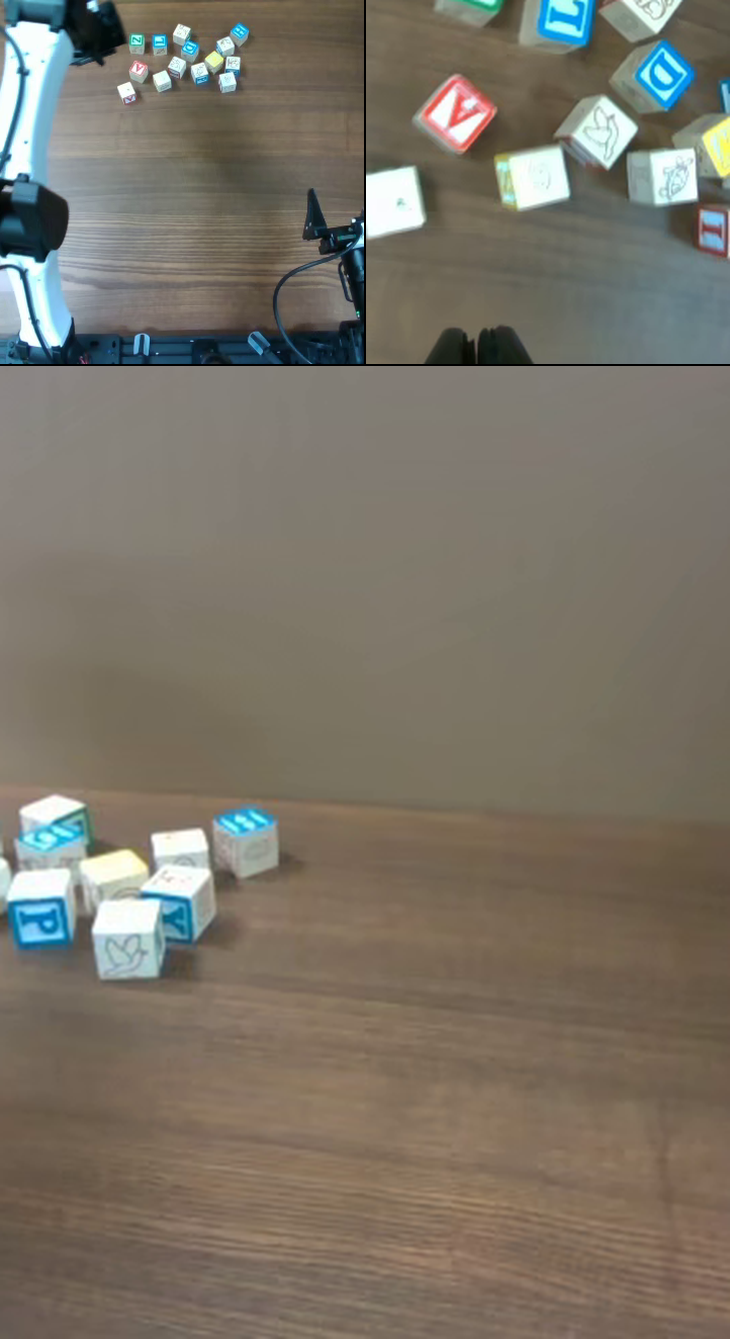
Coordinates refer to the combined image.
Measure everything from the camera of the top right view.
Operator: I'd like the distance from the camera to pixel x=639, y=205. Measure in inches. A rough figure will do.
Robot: Looking through the camera, pixel x=639, y=205 is about 14 inches away.
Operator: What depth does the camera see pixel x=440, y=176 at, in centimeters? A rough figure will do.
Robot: From the lens, pixel x=440, y=176 is about 30 centimeters away.
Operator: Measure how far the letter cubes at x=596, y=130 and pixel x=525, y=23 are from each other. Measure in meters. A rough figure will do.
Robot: The actual distance between the letter cubes at x=596, y=130 and pixel x=525, y=23 is close to 0.07 meters.
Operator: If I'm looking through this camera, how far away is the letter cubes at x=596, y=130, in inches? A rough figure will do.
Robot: The distance from the camera to the letter cubes at x=596, y=130 is 12 inches.
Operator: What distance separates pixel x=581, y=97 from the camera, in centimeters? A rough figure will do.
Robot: From the viewpoint of this photo, pixel x=581, y=97 is 33 centimeters away.
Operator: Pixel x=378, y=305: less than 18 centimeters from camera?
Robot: No
